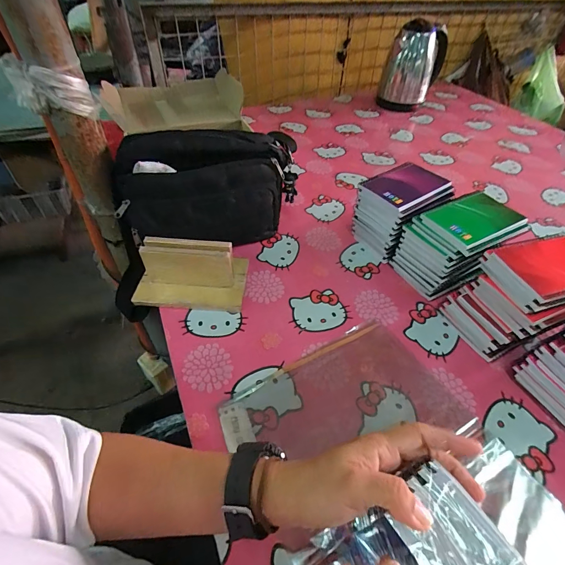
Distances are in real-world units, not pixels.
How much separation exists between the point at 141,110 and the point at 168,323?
0.705 meters

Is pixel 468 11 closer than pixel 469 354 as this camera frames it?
No

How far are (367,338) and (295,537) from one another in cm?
24.5

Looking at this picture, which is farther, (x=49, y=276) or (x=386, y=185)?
(x=49, y=276)

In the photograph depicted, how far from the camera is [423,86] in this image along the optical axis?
3.422 feet

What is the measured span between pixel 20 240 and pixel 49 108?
1.569 meters

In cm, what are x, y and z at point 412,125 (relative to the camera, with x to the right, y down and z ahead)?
(40.5, -48.9, 101.4)

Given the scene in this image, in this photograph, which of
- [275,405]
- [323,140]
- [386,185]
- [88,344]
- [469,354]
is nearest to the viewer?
[275,405]

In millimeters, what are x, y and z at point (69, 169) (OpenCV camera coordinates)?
(-315, -167, 480)

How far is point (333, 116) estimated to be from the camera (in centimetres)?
99.3

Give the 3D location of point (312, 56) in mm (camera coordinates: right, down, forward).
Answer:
(98, -739, 1065)

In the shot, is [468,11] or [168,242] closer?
[168,242]

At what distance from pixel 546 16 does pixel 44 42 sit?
1.784 m

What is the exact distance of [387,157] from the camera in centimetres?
82.3

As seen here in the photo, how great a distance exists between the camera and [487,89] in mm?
1193

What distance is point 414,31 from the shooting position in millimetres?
939

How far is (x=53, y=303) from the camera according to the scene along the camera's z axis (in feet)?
5.032

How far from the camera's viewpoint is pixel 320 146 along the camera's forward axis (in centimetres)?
86.5

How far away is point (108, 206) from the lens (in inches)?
20.05

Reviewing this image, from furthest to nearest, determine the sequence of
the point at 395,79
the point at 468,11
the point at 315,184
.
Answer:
the point at 468,11, the point at 395,79, the point at 315,184

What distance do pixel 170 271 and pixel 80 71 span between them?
27.3 cm

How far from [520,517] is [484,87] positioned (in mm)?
1391

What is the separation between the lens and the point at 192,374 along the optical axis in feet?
1.361
